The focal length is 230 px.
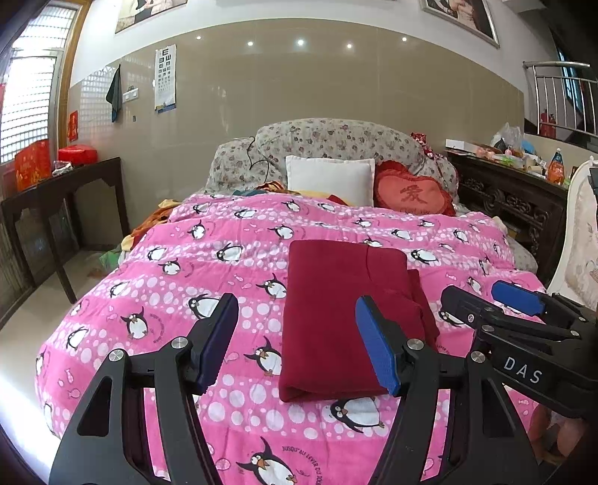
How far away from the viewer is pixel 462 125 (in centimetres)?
119.7

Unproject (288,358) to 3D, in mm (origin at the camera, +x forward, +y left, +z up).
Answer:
(214, 7, -116)

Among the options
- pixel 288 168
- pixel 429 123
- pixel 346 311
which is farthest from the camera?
pixel 429 123

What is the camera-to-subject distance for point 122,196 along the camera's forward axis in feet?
4.699

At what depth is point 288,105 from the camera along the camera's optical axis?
3.960 feet

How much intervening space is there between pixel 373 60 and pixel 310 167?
0.944 meters

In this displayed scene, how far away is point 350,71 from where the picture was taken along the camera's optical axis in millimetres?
1103

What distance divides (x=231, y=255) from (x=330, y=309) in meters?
0.248

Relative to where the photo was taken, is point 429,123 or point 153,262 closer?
point 153,262

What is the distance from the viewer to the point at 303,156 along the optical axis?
102.9 centimetres

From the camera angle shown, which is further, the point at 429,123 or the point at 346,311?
the point at 429,123

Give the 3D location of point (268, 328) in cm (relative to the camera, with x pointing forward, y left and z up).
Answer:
(29.6, 3.6, -11.4)

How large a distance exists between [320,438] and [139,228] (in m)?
0.803

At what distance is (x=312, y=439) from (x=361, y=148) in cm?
111.5

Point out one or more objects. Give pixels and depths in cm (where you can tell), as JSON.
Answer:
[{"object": "carved dark cabinet", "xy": [512, 194]}, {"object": "dark side table", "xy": [60, 187]}, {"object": "white pillow", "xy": [331, 179], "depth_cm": 93.7}, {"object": "dark red garment", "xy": [336, 317], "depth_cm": 24.4}, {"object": "pink penguin quilt", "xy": [209, 269], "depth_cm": 39.0}, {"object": "red heart cushion", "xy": [413, 194], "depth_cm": 92.0}]

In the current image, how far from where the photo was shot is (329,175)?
0.943m

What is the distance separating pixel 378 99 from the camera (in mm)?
1174

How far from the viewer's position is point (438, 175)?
1024mm
